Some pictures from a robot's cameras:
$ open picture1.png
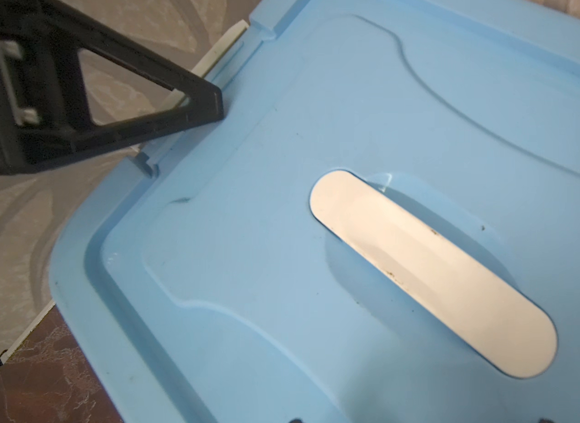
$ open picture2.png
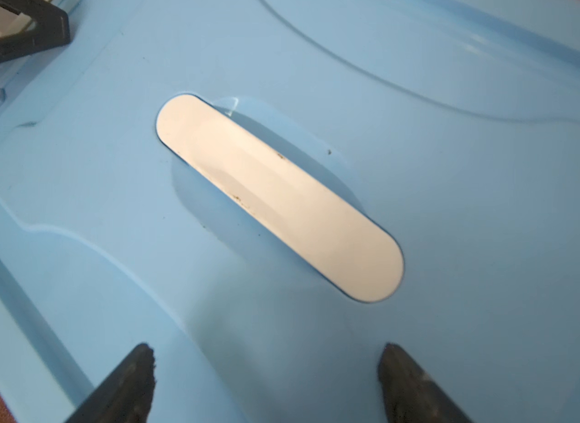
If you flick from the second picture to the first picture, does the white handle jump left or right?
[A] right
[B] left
A
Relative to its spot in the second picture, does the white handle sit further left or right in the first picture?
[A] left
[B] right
B
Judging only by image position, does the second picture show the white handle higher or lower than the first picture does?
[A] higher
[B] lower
A
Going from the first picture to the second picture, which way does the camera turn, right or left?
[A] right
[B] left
A
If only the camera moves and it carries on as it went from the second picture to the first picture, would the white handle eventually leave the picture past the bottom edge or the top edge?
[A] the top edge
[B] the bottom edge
B
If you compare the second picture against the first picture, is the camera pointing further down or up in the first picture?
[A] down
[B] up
B
